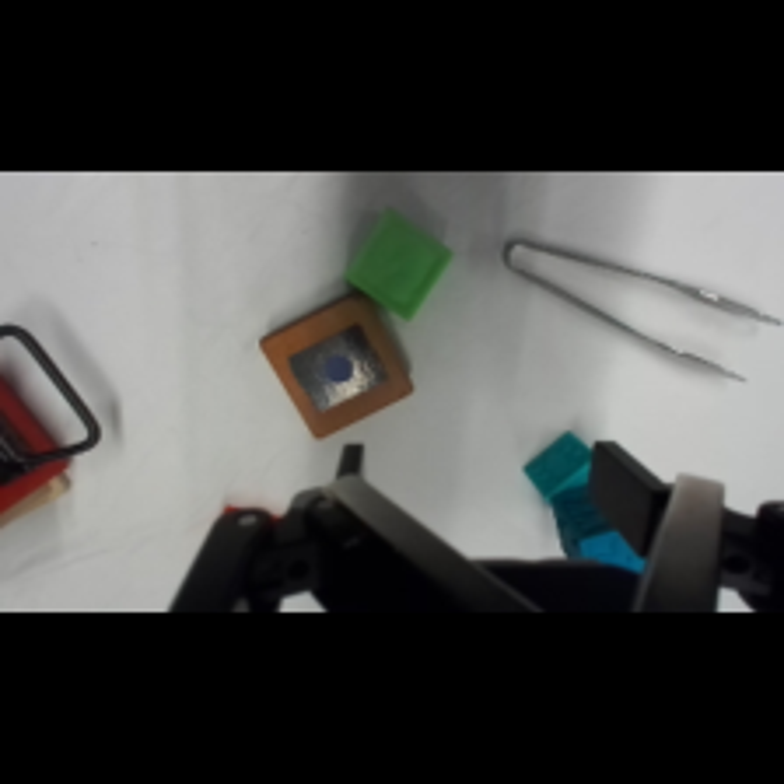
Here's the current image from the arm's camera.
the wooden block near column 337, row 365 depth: 32.2 centimeters.
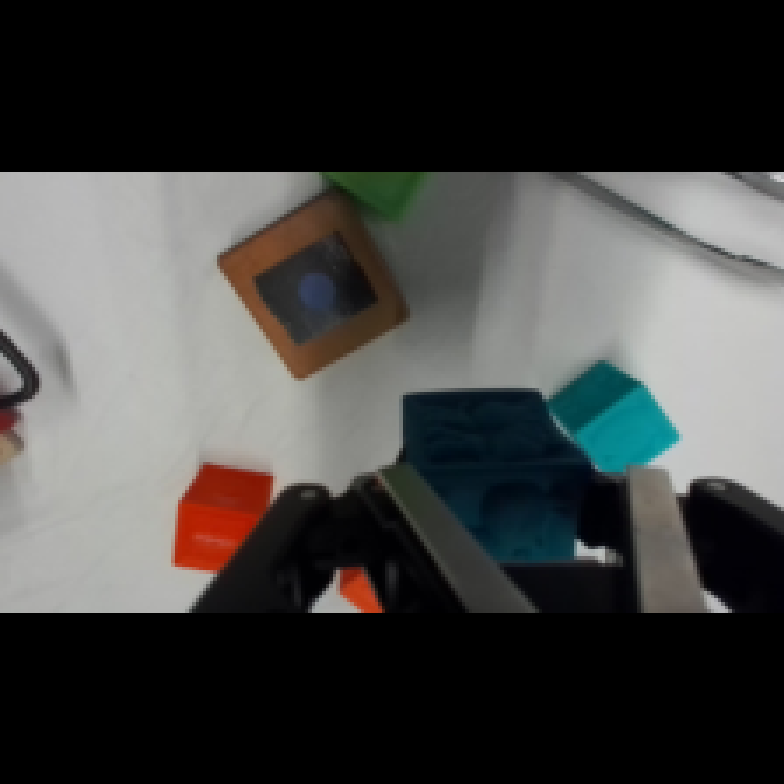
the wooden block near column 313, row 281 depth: 26.1 centimeters.
